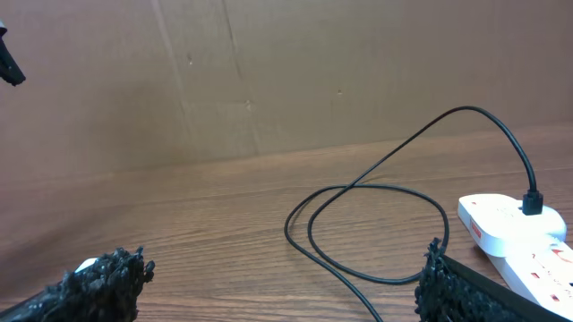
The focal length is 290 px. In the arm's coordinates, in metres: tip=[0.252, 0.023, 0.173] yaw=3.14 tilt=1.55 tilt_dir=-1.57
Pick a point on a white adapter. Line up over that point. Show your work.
White adapter: at (520, 238)
Where the gripper would land: below the image
Error right in the image ≈ 0.192 m
Error up in the image ≈ 0.133 m
Image right, in the arm's axes = (cos(yaw), sin(yaw)) = (cos(3.14), sin(3.14)) = (-1.000, 0.002)
Image up, in the arm's axes = (-sin(yaw), cos(yaw)) = (-0.002, -1.000)
Move = error right * image right + error up * image up = 0.192 * (-1.000, 0.002) + 0.133 * (-0.002, -1.000) = (-0.192, -0.133) m
New position = tip + move = (0.252, 0.023) + (-0.192, -0.133) = (0.060, -0.110) m
Distance to move = sqrt((-0.192)^2 + (-0.133)^2) = 0.234 m
Already lined up (within 0.02 m)? 0.234 >= 0.02, so no
